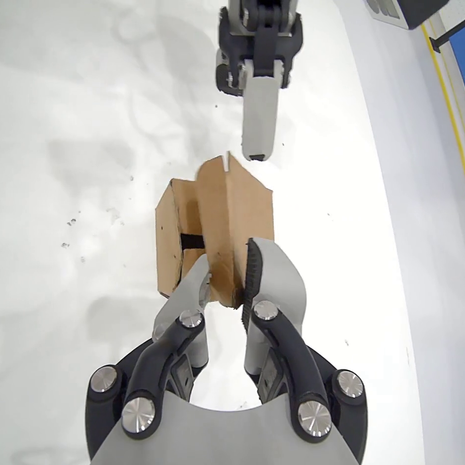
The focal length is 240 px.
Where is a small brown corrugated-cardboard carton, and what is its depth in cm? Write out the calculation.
Pixel: (238, 198)
Edges: (212, 159), (216, 300)
Apparent span = √((216 - 212)² + (300 - 159)²) = 141 px
True span ≈ 7.6 cm
Depth = focal length × true span / apparent span = 240 × 7.6 / 141 = 12.9 cm
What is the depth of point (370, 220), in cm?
36.0
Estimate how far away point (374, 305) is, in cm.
34.9
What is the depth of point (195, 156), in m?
0.26
